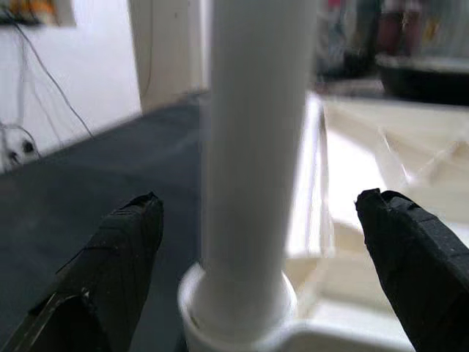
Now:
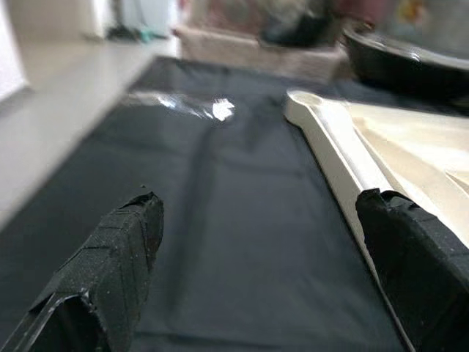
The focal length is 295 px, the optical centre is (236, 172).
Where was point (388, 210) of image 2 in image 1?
on the gripper
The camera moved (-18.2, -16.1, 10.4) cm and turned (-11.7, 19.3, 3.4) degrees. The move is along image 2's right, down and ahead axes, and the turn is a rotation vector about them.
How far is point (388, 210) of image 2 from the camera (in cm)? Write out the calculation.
Match in image 1: it moves with the camera, so can't triangulate
Estimated depth: about 8.4 cm
